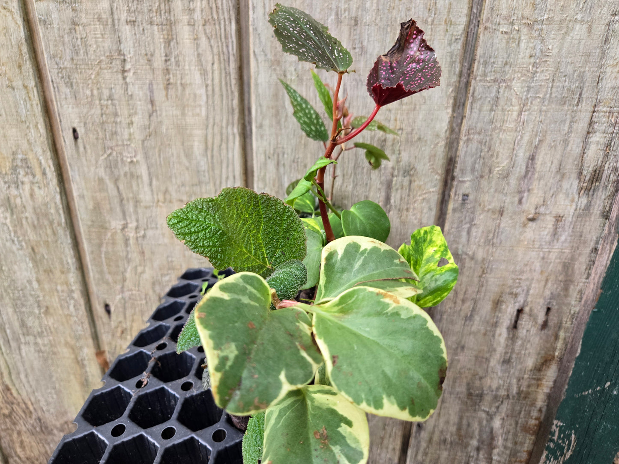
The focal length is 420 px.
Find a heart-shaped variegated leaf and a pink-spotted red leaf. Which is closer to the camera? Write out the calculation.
Heart-shaped variegated leaf: at (252, 344), depth ≈ 23.3 cm
Pink-spotted red leaf: at (404, 67), depth ≈ 32.5 cm
Compare the depths: 23.3 < 32.5
Closer: heart-shaped variegated leaf
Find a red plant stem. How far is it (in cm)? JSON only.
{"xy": [328, 155], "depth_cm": 36.0}
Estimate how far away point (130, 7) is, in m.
0.492
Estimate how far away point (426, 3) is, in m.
0.462
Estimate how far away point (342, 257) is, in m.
0.316
